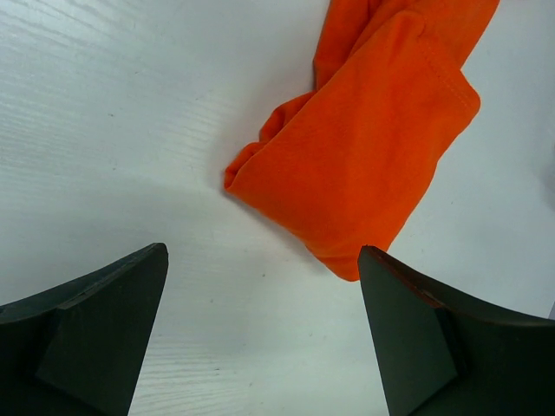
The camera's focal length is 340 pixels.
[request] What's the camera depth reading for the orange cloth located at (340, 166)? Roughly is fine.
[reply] 19 centimeters
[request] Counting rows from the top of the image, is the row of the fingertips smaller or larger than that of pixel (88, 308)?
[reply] smaller
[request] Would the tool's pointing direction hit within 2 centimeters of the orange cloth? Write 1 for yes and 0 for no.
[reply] 0
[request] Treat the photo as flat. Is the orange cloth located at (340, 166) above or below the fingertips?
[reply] above
